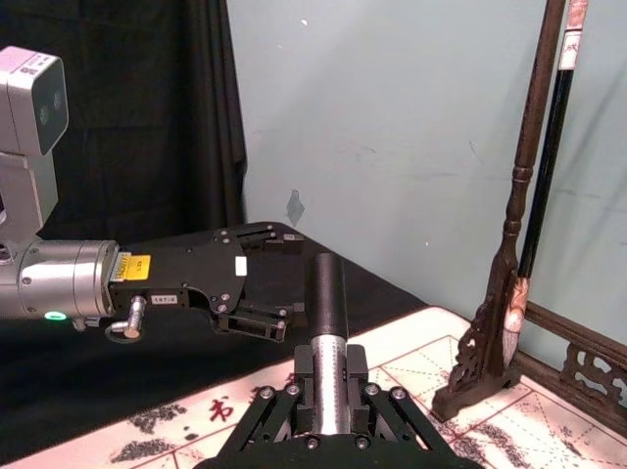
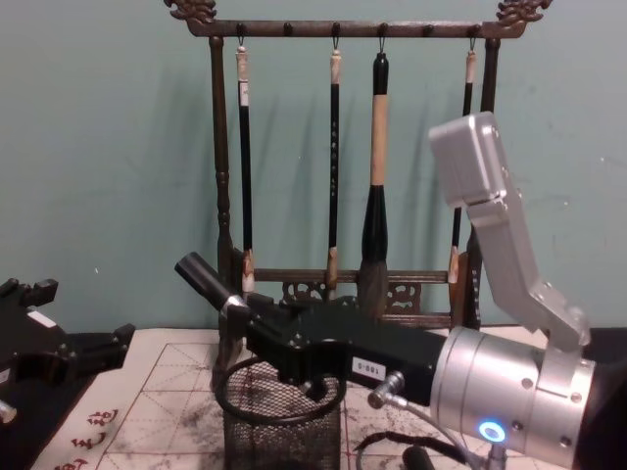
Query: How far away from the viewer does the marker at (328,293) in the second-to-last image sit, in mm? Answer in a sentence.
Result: The z-distance from the camera to the marker at (328,293) in the second-to-last image is 171 millimeters.
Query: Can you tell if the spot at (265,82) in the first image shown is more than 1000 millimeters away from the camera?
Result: no
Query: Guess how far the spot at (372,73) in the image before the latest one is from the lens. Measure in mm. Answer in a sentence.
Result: The spot at (372,73) in the image before the latest one appears at a camera distance of 506 millimeters.
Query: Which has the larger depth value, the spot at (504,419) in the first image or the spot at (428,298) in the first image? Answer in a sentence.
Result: Comparing the spot at (504,419) in the first image with the spot at (428,298) in the first image, the object at greater depth is the spot at (428,298) in the first image.
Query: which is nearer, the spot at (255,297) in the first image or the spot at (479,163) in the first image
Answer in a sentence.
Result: Comparing the spot at (255,297) in the first image with the spot at (479,163) in the first image, the nearer to the camera is the spot at (479,163) in the first image.
